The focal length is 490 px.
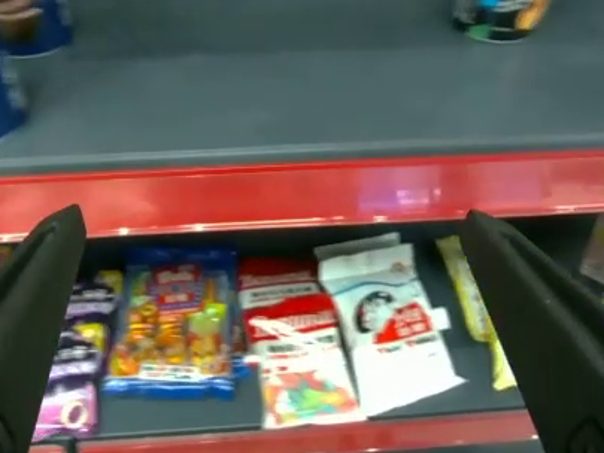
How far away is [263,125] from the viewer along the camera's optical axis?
322 millimetres

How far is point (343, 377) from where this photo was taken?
62.2cm

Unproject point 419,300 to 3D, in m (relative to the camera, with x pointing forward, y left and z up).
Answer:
(0.685, -0.157, -0.101)

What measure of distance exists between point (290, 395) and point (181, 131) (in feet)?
1.321

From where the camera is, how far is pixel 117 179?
0.281 meters

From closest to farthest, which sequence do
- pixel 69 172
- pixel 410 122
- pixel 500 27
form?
pixel 69 172
pixel 410 122
pixel 500 27

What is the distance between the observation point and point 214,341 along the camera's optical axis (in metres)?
0.624

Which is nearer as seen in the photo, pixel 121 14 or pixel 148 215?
pixel 148 215

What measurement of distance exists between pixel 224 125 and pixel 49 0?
0.609ft

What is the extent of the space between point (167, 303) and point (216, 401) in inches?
5.86

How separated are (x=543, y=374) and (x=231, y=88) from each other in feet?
0.996

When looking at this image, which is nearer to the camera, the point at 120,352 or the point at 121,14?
the point at 121,14

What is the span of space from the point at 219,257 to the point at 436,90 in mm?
442

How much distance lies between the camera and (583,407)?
8.9cm

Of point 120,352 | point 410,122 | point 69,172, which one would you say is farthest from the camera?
point 120,352

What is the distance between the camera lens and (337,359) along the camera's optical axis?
628mm

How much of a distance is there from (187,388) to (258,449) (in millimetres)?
116

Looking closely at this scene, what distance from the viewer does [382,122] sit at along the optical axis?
1.092ft

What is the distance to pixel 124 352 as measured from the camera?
59.8cm

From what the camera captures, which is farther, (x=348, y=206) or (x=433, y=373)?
(x=433, y=373)

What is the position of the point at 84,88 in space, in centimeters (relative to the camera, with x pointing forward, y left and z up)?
(34.6, 15.9, 10.1)

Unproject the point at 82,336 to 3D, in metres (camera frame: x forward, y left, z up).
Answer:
(0.623, 0.295, -0.148)

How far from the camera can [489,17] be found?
42.6cm
